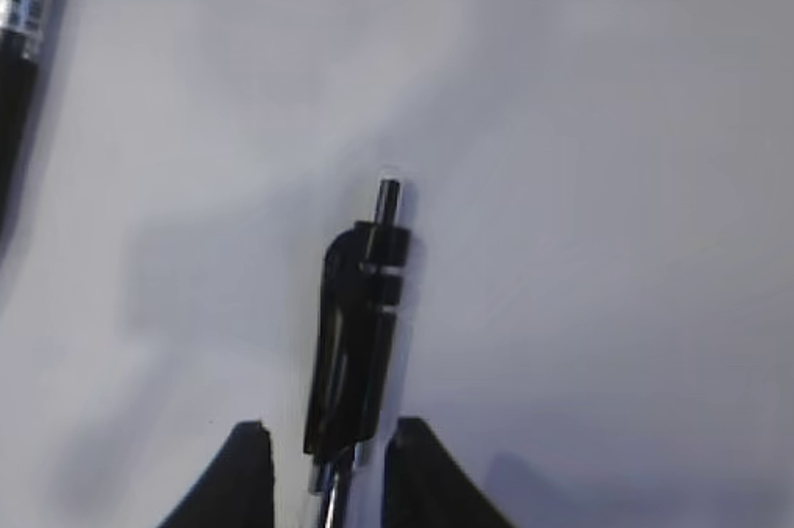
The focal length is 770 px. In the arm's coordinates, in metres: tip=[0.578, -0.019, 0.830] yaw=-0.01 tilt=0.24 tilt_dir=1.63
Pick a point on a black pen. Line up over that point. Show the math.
Black pen: at (352, 342)
Going straight down, the gripper lands at: (324, 379)
Error right in the image ~ 0.005 m
Error up in the image ~ 0.008 m
Image right, in the arm's axes = (cos(yaw), sin(yaw)) = (cos(-0.01), sin(-0.01)) = (1.000, -0.010)
Image up, in the arm's axes = (-sin(yaw), cos(yaw)) = (0.010, 1.000)
Move = error right * image right + error up * image up = 0.005 * (1.000, -0.010) + 0.008 * (0.010, 1.000) = (0.005, 0.008) m
Goal = tip + move = (0.578, -0.019) + (0.005, 0.008) = (0.583, -0.011) m
Length of the move = sqrt(0.005**2 + 0.008**2) = 0.009 m
Already lined up (within 0.02 m)? 0.009 < 0.02, so yes
